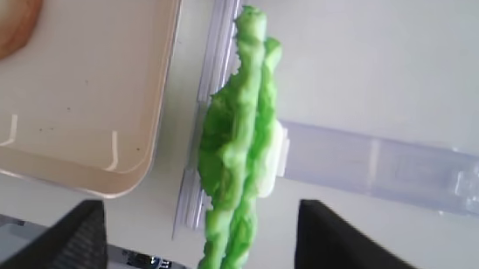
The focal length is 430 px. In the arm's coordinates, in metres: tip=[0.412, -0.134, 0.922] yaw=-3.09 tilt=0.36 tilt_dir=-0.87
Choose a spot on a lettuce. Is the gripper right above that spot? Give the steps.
Lettuce: at (239, 163)
Going straight down, the gripper lands at: (212, 210)
Offset right in the picture ~ 0.009 m
Offset up in the picture ~ 0.017 m
Picture right, in the arm's axes = (cos(yaw), sin(yaw)) = (cos(-3.09), sin(-3.09)) = (-0.999, -0.052)
Picture up, in the arm's axes = (-sin(yaw), cos(yaw)) = (0.052, -0.999)
Move = offset right * picture right + offset up * picture up = 0.009 * (-0.999, -0.052) + 0.017 * (0.052, -0.999) = (-0.008, -0.017) m
Target = tip + move = (0.412, -0.134) + (-0.008, -0.017) = (0.404, -0.151) m
Length of the move = sqrt((-0.008)**2 + (-0.017)**2) = 0.019 m
Lined up (within 0.02 m)? 0.019 < 0.02, so yes
